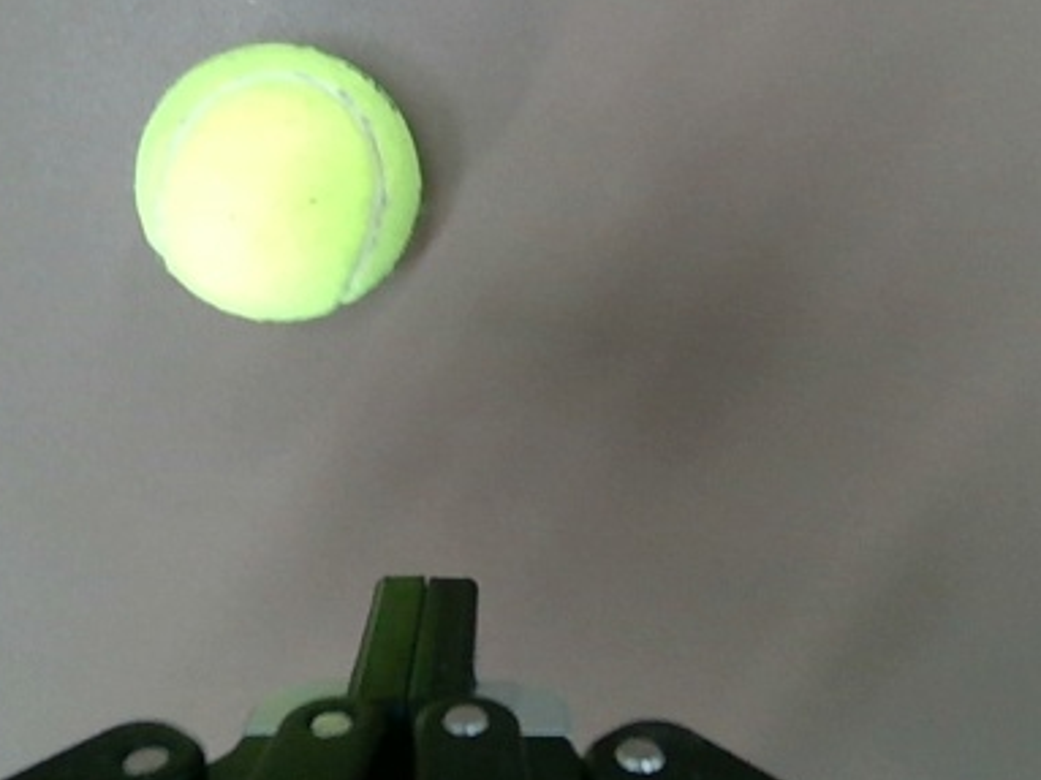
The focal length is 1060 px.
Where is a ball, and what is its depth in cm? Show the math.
Position in the image: (275, 186)
Opposite edges: (134, 183), (422, 183)
Size in pixels = 422 - 134 = 288 px
Actual size ≈ 6.5 cm
Distance = focal length · actual size / size in pixels = 1060 · 6.5 / 288 = 23.9 cm
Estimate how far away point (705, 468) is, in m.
0.300
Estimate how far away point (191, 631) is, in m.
0.299
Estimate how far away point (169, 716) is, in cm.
30.3
